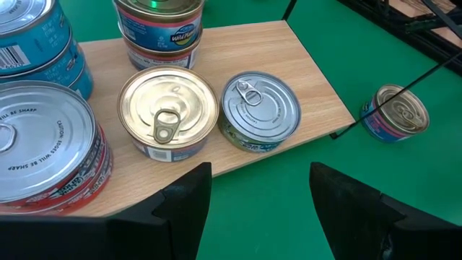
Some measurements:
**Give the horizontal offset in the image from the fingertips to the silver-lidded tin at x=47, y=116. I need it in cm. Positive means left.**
13.8

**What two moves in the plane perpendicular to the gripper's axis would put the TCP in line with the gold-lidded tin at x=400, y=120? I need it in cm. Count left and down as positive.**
(-23.0, 4.2)

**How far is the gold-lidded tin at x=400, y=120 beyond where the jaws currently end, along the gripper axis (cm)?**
22.4

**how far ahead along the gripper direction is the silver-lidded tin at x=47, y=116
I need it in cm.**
5.5

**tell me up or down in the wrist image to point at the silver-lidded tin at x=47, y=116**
up

